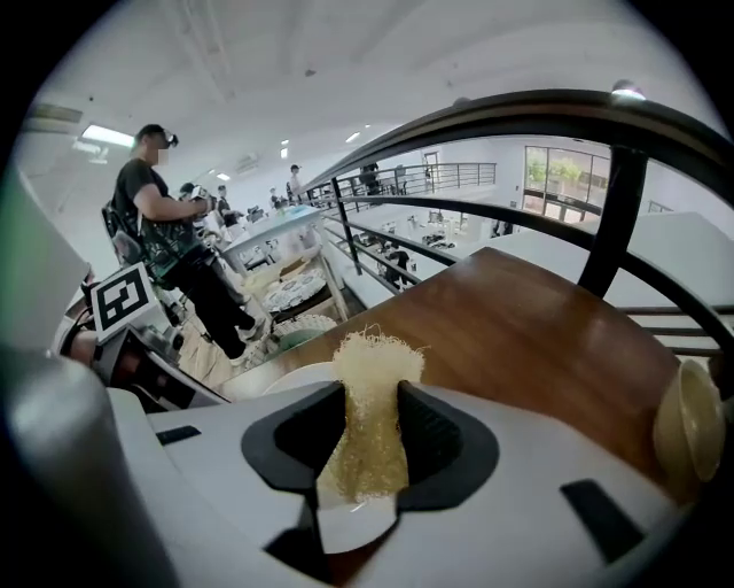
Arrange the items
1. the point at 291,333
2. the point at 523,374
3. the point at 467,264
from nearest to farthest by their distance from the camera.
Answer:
the point at 523,374, the point at 467,264, the point at 291,333

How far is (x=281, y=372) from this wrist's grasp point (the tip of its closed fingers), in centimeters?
12.4

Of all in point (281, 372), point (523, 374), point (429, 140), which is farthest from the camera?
point (429, 140)

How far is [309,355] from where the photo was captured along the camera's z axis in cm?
19.1

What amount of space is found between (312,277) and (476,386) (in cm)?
101.8

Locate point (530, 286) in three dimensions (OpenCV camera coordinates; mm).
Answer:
(221, -13, 190)

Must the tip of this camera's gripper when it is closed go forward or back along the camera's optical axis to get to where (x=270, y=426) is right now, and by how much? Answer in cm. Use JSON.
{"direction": "back", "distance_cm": 6.0}

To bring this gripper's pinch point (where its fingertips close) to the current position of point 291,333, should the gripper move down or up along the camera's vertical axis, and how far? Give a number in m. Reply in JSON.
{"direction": "down", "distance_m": 0.126}

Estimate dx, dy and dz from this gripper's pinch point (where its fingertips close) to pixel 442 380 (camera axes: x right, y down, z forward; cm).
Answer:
(7.0, 2.1, 3.1)

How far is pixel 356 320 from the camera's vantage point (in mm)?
220

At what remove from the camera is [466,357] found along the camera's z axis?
148 millimetres

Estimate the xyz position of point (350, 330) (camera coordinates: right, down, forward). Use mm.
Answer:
(-24, 41, 209)

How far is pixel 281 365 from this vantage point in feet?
0.609

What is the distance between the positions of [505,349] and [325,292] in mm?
875

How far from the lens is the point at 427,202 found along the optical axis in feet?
1.570

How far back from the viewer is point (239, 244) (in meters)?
1.075

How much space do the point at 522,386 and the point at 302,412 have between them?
6.62 inches

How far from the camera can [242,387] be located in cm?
16.9

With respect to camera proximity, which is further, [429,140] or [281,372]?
[429,140]

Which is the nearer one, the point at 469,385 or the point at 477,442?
the point at 477,442

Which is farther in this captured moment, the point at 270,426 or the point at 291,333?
the point at 291,333

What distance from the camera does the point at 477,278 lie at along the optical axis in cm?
23.0

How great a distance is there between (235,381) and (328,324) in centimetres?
58.9

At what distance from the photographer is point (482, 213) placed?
13.25 inches

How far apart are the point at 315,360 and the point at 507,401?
0.189 meters

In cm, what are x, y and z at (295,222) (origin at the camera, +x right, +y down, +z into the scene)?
(-56.2, -55.6, 119.2)

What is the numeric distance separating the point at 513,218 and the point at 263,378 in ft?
1.635
